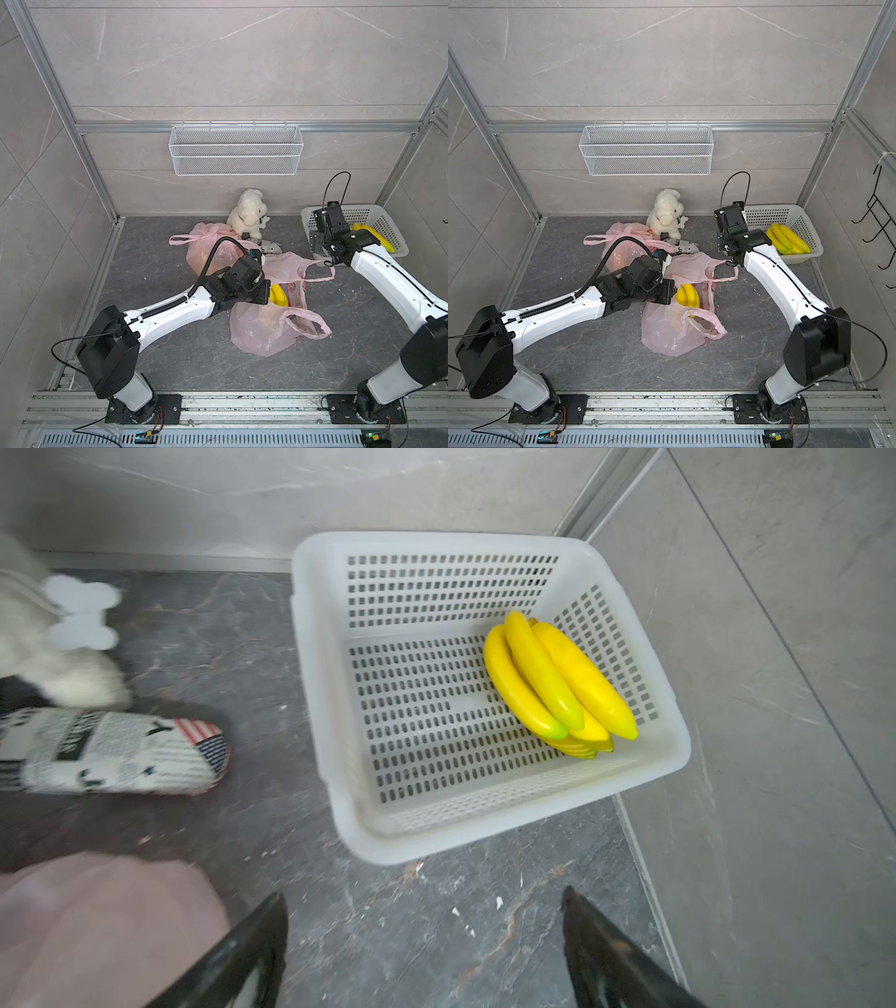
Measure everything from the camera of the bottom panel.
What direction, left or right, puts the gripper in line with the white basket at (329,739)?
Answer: left
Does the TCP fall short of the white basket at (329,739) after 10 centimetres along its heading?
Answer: yep
